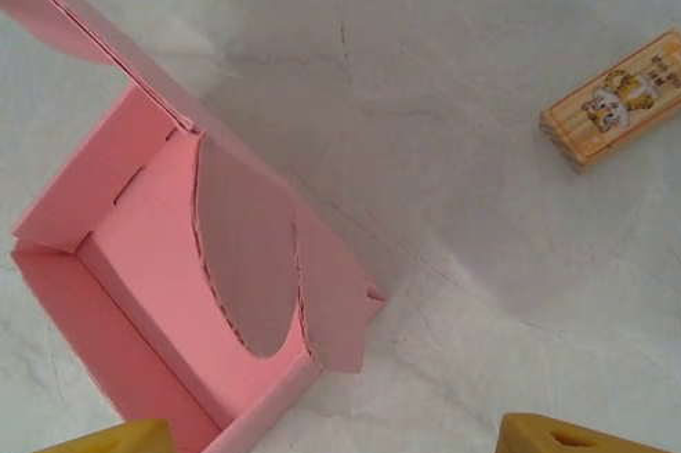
Tell me if the box @ x=152, y=270 is up or down from the small tan wooden block @ x=629, y=97 in this photo. down
Based on the image, should the gripper go right or left to steer clear of the box @ x=152, y=270? right
Moving the box @ x=152, y=270 horizontally to reach the small tan wooden block @ x=629, y=97: right or left? right
